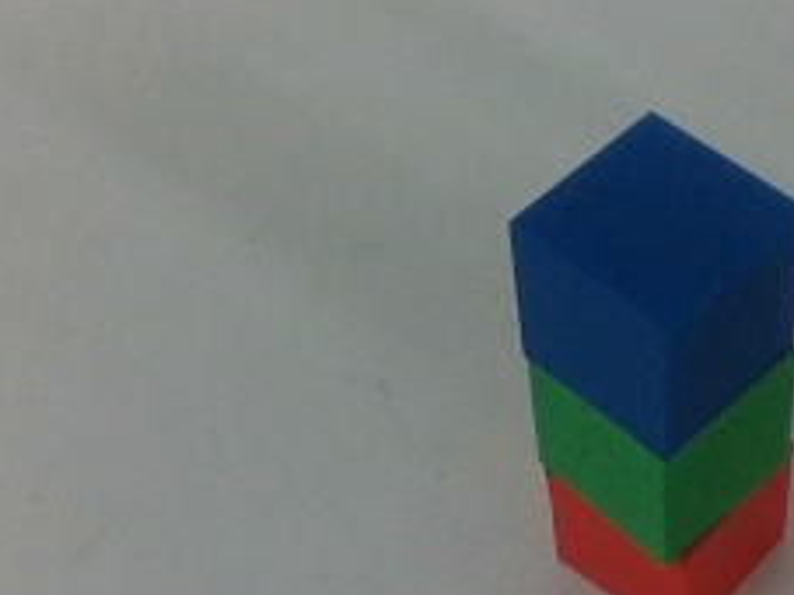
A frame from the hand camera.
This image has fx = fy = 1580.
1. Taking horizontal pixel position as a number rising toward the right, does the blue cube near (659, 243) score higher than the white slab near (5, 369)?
yes
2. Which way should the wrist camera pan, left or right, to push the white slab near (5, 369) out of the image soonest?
right
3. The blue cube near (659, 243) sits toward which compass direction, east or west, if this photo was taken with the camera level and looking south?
west
